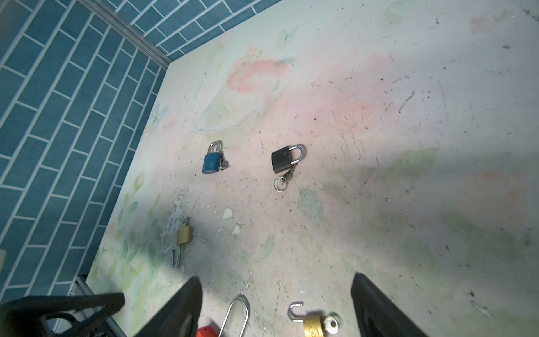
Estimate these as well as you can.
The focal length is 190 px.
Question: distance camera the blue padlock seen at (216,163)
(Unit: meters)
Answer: Measured from the camera, the blue padlock seen at (216,163) is 0.360 m away.

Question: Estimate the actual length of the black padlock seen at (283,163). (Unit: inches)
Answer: End to end, the black padlock seen at (283,163) spans about 2.0 in.

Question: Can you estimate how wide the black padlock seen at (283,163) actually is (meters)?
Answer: The black padlock seen at (283,163) measures 0.031 m across.

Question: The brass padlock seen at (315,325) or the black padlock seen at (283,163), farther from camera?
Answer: Of the pair the brass padlock seen at (315,325) and the black padlock seen at (283,163), the one farther out is the black padlock.

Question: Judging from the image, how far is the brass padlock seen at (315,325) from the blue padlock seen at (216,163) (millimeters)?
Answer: A string stretched from the brass padlock seen at (315,325) to the blue padlock seen at (216,163) would measure 279 mm.

